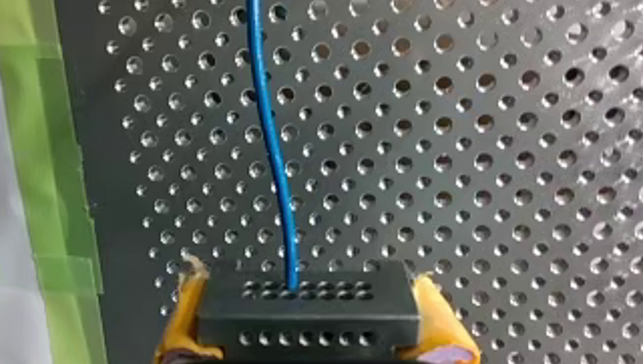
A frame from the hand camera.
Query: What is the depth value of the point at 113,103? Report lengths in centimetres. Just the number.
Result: 33.0
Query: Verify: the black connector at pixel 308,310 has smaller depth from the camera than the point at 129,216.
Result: Yes
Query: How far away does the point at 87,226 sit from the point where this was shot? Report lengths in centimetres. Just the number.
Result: 35.8
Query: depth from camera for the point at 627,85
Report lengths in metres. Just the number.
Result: 0.297
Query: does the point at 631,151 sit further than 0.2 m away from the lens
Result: Yes
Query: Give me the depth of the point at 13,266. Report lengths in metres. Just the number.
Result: 0.377
